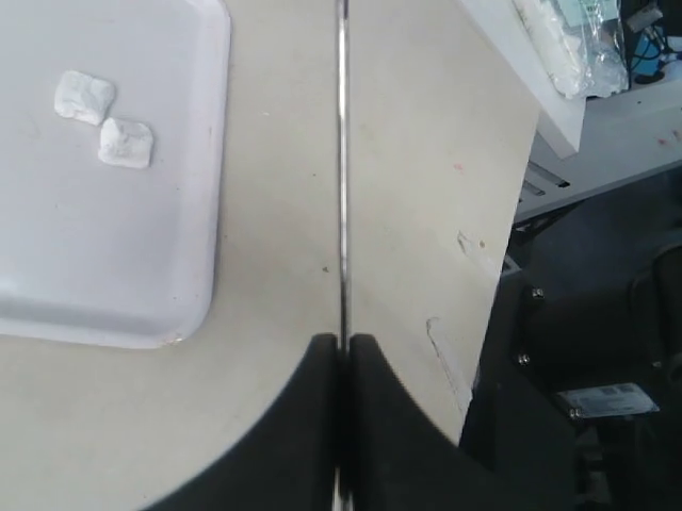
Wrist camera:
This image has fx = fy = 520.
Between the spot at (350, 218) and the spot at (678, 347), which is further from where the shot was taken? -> The spot at (350, 218) sits farther back.
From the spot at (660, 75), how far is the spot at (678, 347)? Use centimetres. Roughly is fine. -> It comes to 134 centimetres.
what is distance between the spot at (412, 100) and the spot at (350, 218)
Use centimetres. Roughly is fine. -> Somewhere around 18 centimetres.
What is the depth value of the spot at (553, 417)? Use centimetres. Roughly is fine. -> About 41 centimetres from the camera.
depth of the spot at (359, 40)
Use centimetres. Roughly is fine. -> I'd estimate 48 centimetres.
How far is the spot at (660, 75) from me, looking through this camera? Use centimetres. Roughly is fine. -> Estimated at 138 centimetres.
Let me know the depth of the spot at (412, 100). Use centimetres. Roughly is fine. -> 50 centimetres, roughly.
